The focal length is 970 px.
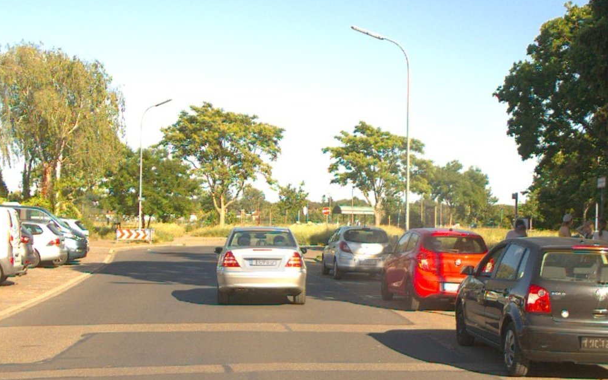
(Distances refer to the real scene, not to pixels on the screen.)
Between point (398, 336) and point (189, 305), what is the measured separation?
20.2ft

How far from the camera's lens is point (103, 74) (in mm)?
64779

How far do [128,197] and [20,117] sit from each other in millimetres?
10047

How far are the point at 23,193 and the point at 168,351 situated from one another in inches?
2498

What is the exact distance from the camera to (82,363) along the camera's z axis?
36.5ft

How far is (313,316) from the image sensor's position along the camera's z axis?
16.6m

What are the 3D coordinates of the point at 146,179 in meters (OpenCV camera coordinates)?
(-11.45, -0.75, 70.64)

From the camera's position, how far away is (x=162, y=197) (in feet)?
227

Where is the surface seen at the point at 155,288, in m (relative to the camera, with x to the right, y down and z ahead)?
(-3.60, 2.27, 23.37)

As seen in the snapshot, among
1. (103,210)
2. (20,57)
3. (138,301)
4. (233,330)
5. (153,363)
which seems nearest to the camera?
(153,363)

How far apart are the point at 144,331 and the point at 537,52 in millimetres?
45391

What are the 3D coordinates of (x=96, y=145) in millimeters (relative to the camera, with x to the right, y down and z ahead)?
(-12848, -2638, 60166)

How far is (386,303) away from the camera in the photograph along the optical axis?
63.8 feet

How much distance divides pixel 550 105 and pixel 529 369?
51242 mm

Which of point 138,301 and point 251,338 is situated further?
point 138,301

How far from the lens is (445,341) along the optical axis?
13.4 metres

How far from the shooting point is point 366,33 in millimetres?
39101

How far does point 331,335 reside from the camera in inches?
547

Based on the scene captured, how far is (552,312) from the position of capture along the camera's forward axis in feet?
33.0

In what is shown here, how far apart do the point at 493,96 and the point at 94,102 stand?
25.6 m

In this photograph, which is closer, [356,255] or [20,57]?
[356,255]

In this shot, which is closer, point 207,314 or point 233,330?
point 233,330

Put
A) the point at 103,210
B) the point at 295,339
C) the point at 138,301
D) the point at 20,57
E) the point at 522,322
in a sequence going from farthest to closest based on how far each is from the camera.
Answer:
the point at 103,210 > the point at 20,57 > the point at 138,301 > the point at 295,339 > the point at 522,322
